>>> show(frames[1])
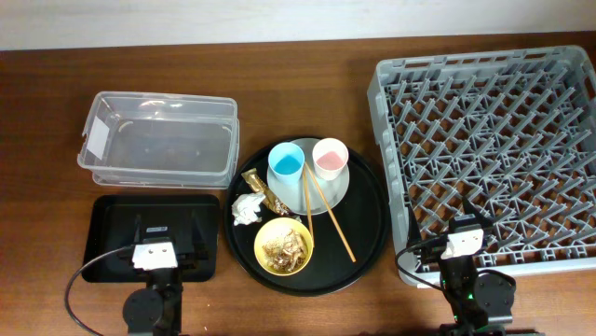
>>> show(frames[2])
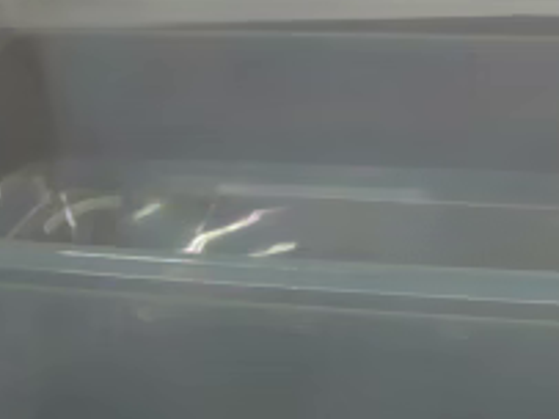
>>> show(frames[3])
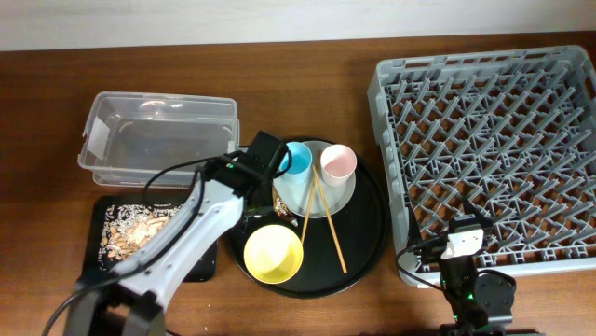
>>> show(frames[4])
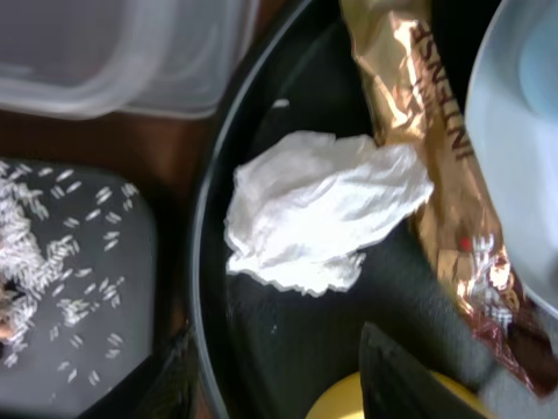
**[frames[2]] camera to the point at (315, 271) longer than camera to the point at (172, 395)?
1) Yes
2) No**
2) No

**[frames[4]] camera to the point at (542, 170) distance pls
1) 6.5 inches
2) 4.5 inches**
1) 6.5 inches

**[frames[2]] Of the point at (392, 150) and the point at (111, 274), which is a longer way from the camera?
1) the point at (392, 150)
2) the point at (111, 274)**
1) the point at (392, 150)

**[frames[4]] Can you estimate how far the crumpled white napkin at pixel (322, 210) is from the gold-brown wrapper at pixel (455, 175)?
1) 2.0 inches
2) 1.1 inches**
1) 2.0 inches

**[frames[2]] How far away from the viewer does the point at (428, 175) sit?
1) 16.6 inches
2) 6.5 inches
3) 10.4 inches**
1) 16.6 inches

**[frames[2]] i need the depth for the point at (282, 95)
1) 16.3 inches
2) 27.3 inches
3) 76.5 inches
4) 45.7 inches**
1) 16.3 inches

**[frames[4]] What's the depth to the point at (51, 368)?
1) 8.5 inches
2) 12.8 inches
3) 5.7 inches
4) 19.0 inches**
1) 8.5 inches

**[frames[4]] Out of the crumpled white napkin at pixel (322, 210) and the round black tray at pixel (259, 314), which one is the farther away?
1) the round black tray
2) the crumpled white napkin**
1) the round black tray

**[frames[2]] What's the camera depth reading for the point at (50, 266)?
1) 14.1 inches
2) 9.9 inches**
2) 9.9 inches

